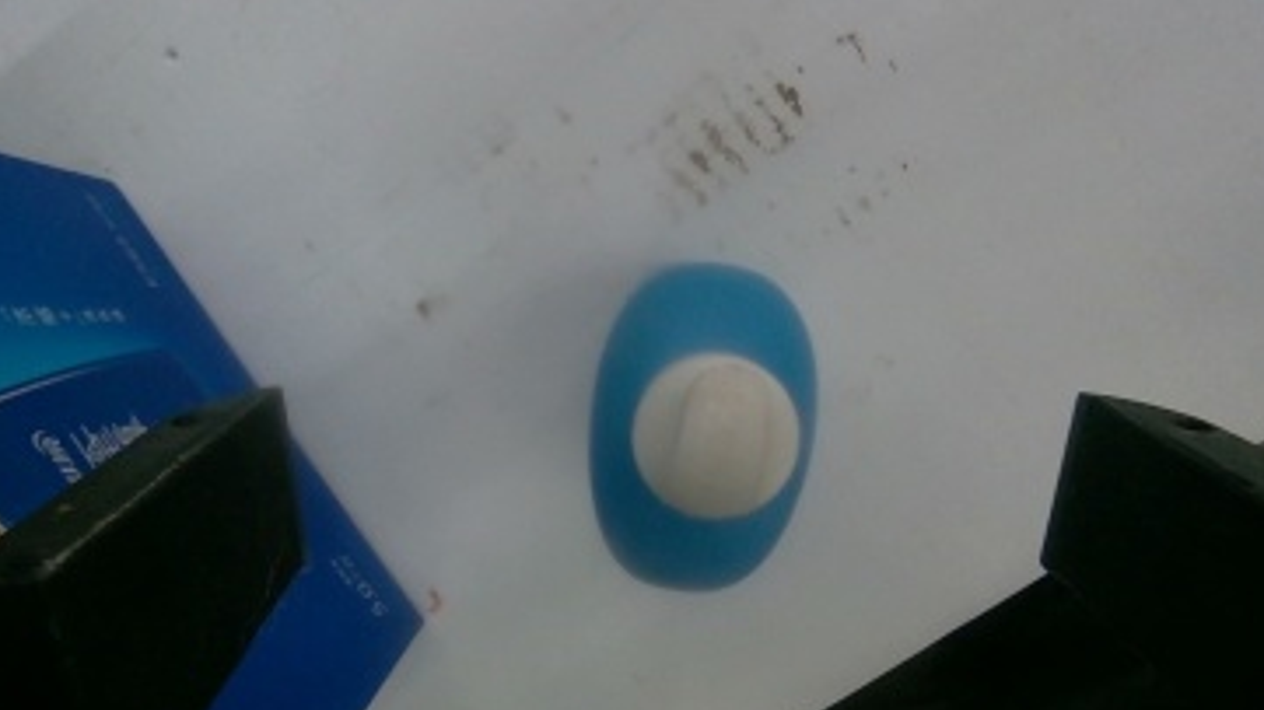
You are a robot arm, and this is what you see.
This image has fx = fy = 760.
**If the box at column 36, row 337 slid sideways at a constant speed, which way, right or left, would get it out of the photo sooner?**
Left

**To set a cup down as far from the box at column 36, row 337 as possible, which side of the image should it go on, left or right?**
Right

